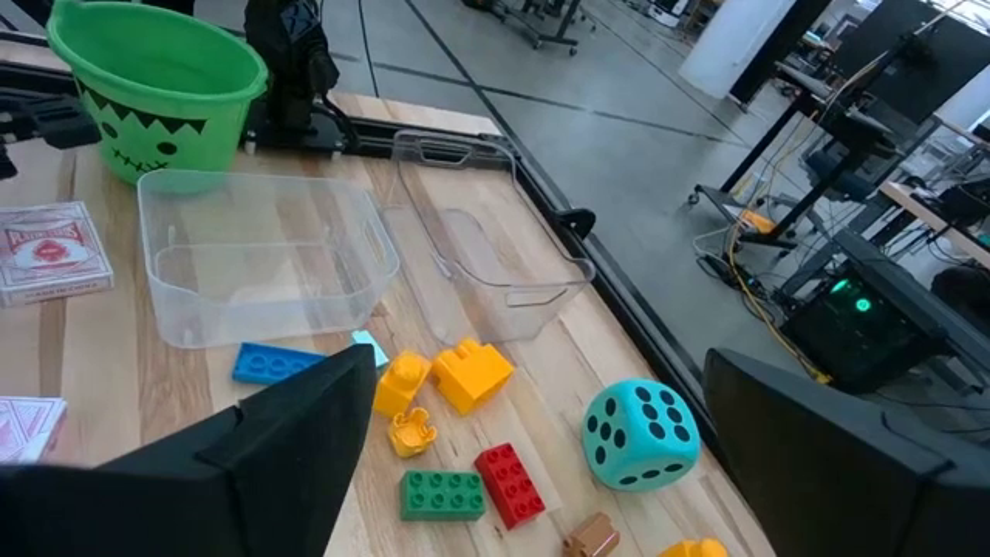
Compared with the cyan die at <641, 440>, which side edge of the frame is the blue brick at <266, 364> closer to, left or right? Left
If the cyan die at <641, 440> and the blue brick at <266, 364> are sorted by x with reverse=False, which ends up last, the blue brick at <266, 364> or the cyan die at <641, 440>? The cyan die
